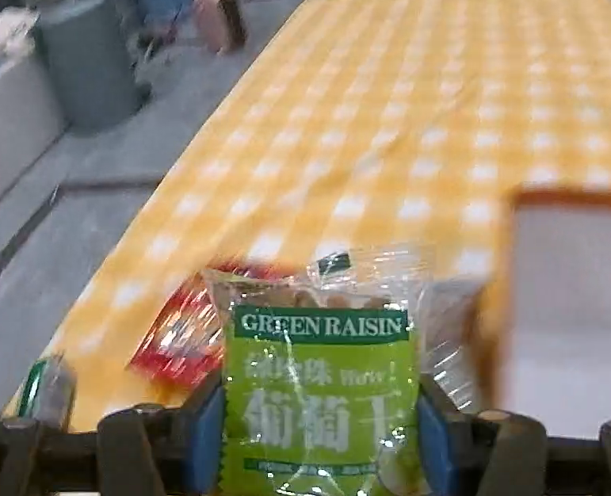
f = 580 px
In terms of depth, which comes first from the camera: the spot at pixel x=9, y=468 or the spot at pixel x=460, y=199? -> spot at pixel x=9, y=468
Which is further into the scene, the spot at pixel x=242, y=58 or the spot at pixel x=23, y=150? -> spot at pixel x=242, y=58
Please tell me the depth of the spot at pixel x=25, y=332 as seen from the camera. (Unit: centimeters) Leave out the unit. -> 110
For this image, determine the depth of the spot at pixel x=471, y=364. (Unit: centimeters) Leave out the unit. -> 30
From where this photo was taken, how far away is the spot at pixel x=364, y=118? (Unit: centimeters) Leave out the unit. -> 65
